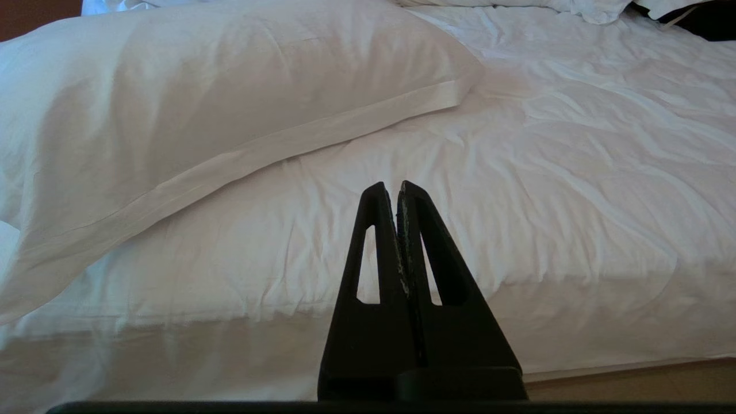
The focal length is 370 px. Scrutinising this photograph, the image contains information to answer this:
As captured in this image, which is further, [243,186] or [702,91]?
[702,91]

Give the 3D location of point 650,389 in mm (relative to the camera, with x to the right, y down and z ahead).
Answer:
(431, 279, 566)

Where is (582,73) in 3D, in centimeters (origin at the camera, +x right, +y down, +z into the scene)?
(47.8, -30.3, 82.9)

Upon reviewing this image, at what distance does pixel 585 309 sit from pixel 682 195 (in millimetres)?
248

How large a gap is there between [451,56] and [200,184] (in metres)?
0.474

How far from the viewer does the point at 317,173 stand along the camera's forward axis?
56.4 centimetres

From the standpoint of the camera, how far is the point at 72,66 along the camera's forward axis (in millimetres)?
408

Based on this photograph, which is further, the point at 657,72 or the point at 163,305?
the point at 657,72

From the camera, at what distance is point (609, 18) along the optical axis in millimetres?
1084

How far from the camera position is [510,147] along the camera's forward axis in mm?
614

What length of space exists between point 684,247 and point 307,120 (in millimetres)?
563

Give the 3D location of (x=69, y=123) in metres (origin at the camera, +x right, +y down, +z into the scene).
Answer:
(-0.311, -0.088, 0.382)

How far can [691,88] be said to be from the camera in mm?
789

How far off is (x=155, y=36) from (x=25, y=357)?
1.292 ft

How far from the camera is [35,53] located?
0.425m

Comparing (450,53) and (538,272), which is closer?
(538,272)

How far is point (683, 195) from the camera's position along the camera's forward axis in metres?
0.556

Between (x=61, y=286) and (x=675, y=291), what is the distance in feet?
2.482

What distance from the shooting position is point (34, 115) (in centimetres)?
37.8

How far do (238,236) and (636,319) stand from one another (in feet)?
1.826

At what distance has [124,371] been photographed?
0.427 meters
